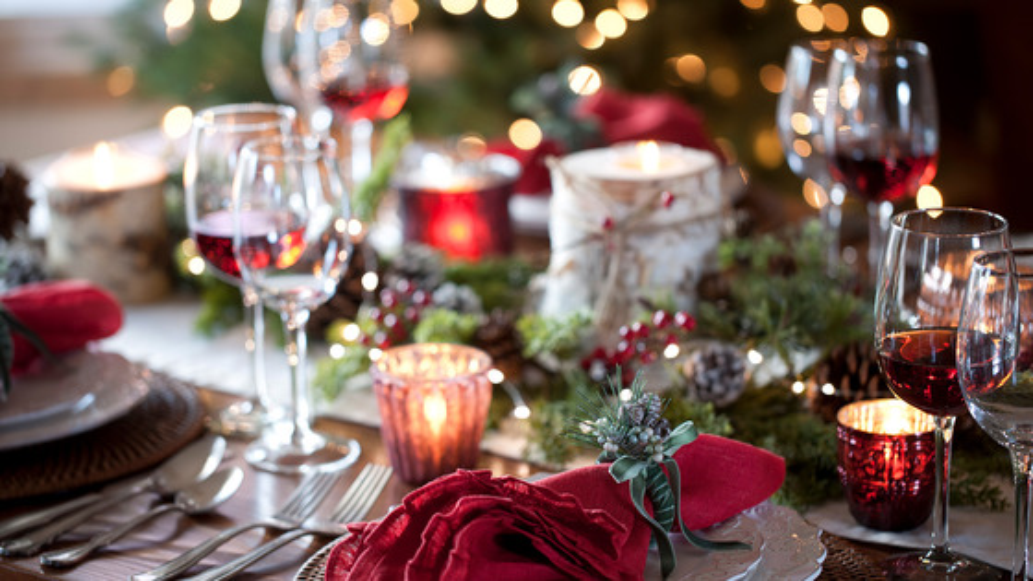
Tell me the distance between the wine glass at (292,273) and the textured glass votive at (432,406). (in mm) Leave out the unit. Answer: 128
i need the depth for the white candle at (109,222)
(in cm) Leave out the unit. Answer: 141.6
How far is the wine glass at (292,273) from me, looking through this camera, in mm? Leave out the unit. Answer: 1132
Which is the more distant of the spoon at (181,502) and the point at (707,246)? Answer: point at (707,246)
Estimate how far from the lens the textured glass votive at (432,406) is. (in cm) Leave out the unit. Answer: 108.8
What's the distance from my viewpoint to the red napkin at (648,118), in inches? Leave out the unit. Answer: 62.7
